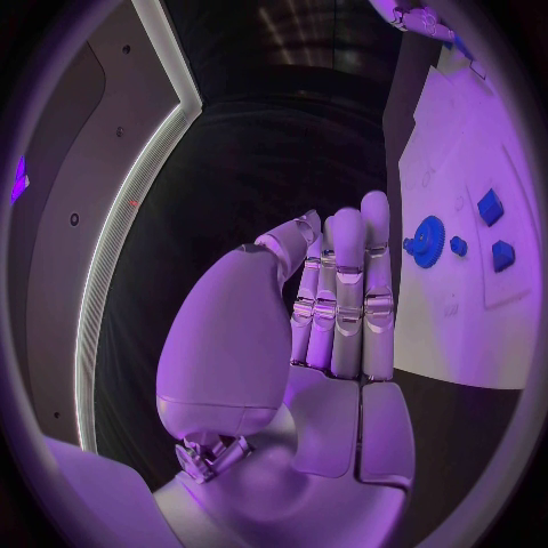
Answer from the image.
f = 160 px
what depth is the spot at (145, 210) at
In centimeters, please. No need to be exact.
102
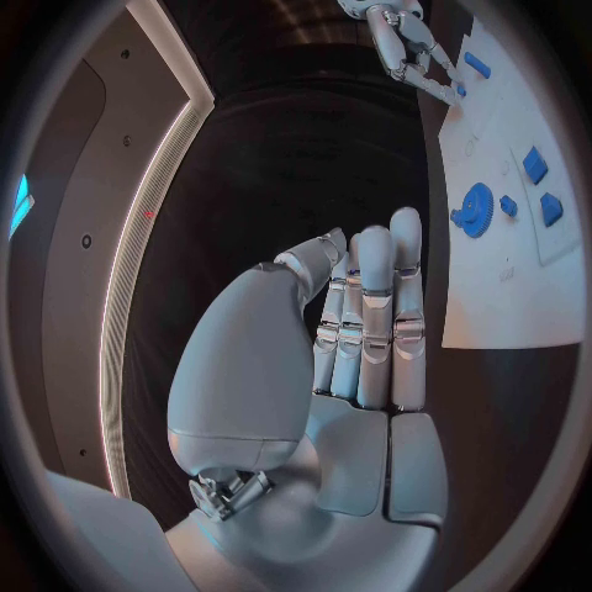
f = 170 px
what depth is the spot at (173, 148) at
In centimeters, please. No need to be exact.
107
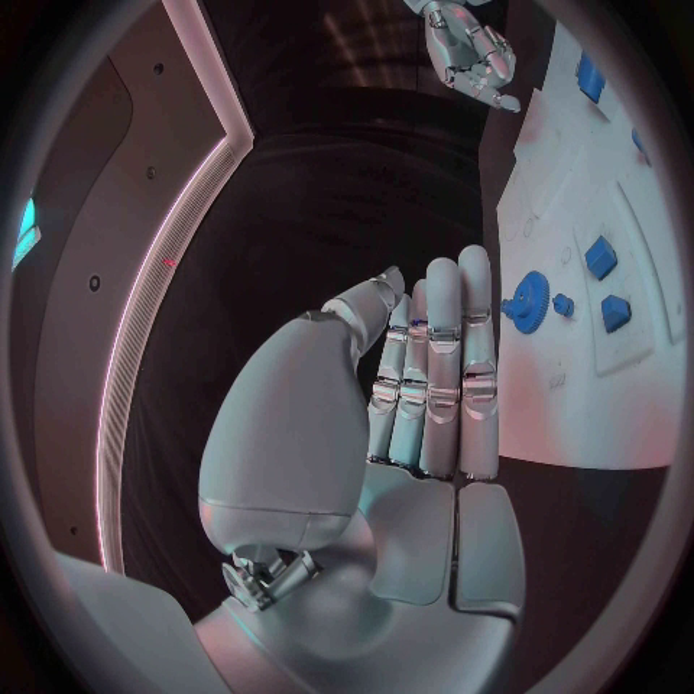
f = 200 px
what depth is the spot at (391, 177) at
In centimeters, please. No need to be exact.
79
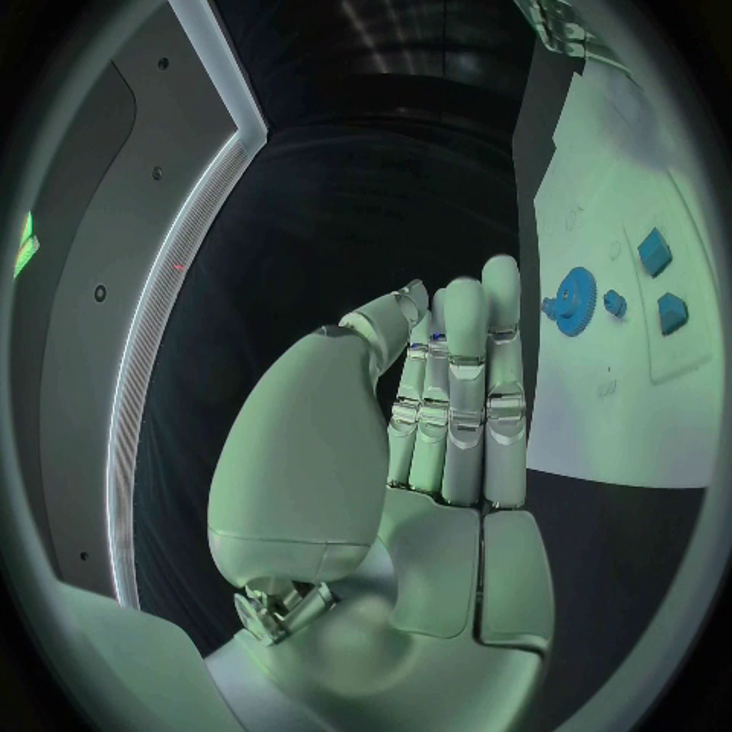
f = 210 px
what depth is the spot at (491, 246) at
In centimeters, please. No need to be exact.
59
